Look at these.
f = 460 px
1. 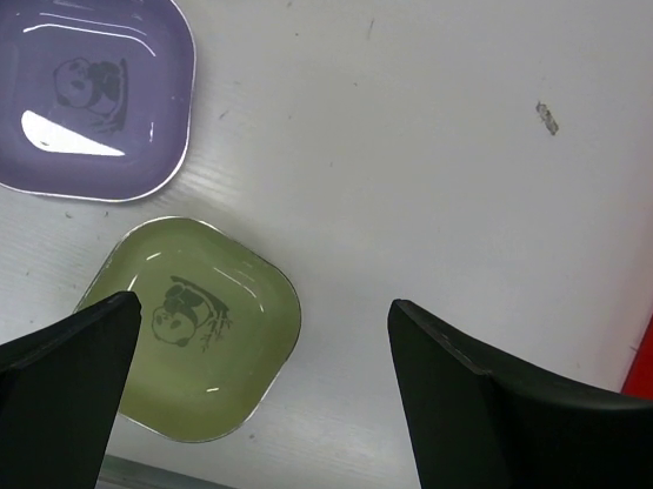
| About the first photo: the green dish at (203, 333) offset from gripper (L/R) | left: 5.2cm |
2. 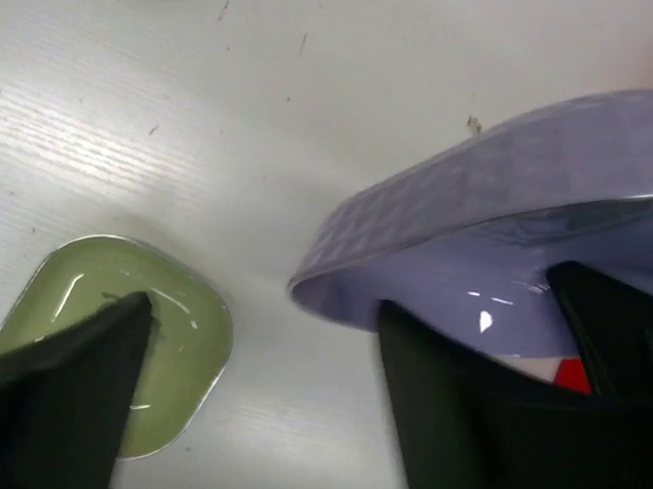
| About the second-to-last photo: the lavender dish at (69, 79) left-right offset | left: 13.9cm |
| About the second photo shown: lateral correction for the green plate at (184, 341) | left |
